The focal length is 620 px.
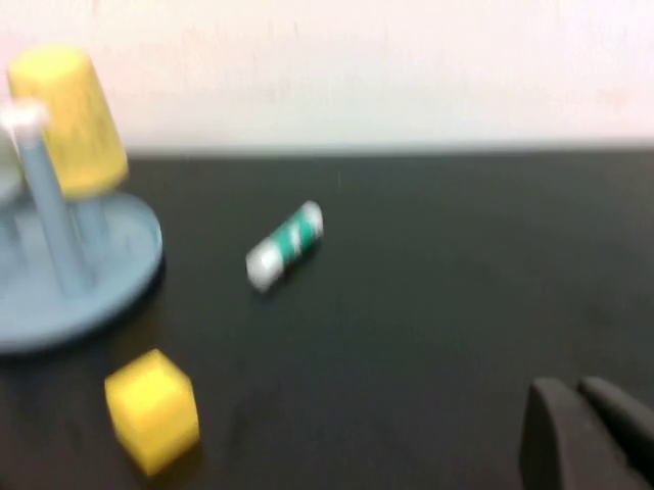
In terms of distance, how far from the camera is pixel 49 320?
1.359 ft

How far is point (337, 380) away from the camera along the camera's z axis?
1.231 ft

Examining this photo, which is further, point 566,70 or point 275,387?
point 566,70

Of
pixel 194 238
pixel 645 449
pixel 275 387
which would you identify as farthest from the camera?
pixel 194 238

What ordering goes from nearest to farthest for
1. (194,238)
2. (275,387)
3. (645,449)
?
(645,449)
(275,387)
(194,238)

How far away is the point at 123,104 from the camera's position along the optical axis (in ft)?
1.93

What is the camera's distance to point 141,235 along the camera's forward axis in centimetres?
48.3

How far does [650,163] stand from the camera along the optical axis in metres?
0.56

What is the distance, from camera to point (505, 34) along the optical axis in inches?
21.45

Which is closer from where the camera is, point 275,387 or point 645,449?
point 645,449

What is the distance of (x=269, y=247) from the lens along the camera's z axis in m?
0.45

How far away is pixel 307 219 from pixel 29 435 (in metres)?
0.24

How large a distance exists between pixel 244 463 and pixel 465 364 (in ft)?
0.48

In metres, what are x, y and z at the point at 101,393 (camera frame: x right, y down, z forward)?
(-0.130, 0.085, 0.372)

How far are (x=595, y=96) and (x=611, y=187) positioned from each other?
0.327 ft

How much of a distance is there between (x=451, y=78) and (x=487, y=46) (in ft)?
0.13

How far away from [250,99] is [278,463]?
1.189ft

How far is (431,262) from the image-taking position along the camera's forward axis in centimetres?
46.1

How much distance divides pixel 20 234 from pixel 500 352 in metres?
0.37

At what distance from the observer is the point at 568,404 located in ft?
0.33

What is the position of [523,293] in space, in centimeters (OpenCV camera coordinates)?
(14.3, 2.9, 43.3)

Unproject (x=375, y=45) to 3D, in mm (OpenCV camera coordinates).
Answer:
(50, -185, 552)

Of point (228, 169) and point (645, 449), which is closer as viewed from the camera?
point (645, 449)
